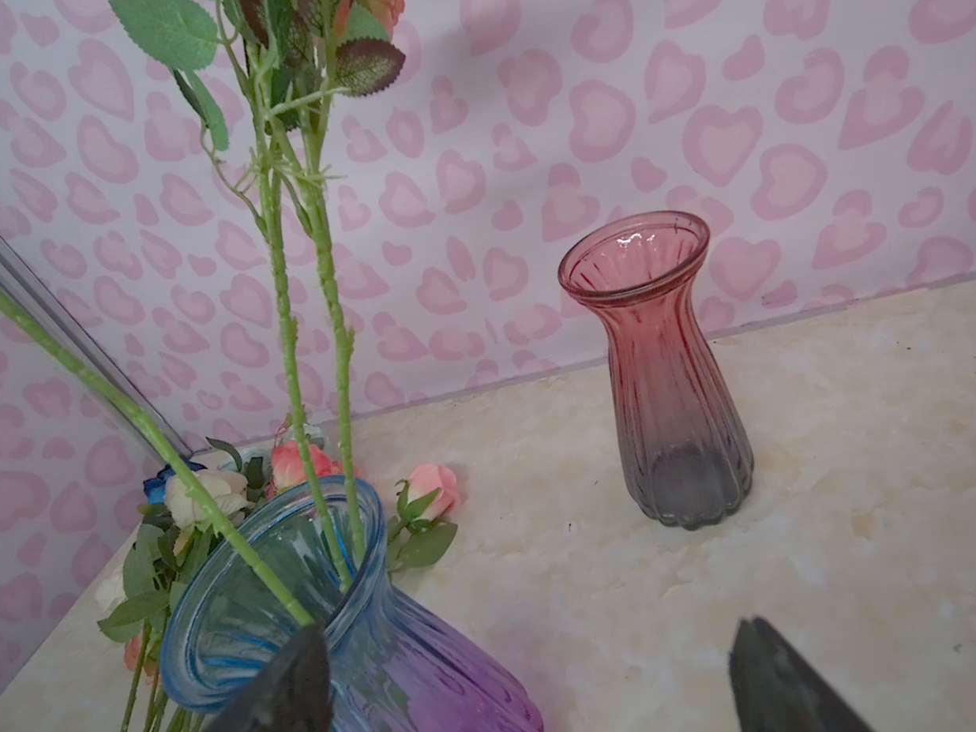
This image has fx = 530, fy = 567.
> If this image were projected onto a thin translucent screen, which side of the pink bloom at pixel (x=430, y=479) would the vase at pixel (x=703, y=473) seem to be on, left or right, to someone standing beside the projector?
Right.
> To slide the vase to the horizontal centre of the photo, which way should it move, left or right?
Left.
